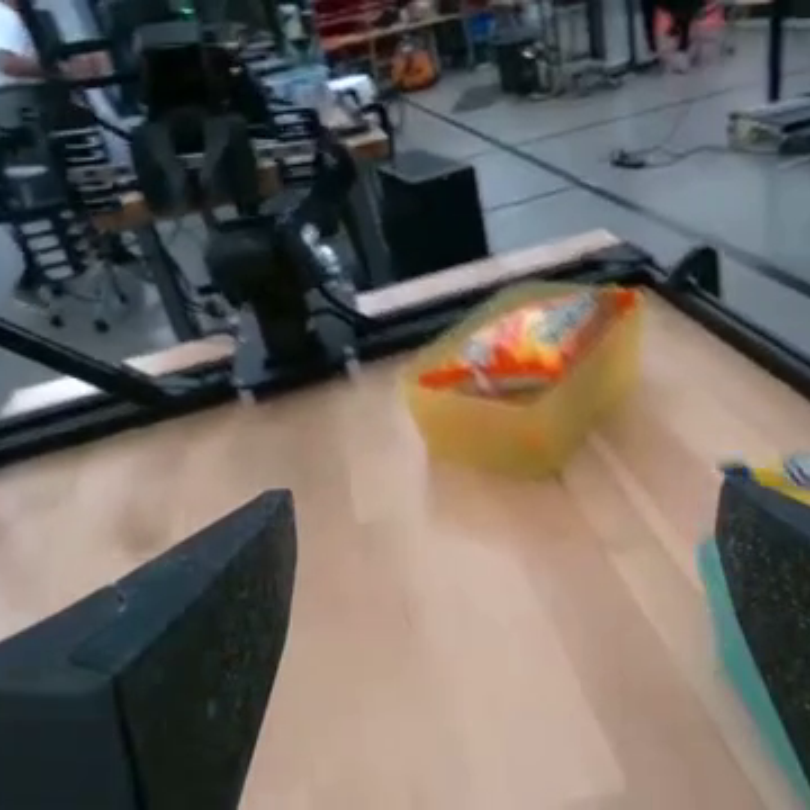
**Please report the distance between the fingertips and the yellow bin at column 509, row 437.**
41.1 cm.

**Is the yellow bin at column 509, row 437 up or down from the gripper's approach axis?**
Down.

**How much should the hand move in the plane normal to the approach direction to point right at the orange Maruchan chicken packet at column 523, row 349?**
Right: 5.3 cm / down: 9.7 cm.

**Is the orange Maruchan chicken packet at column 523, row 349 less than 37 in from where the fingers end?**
Yep.

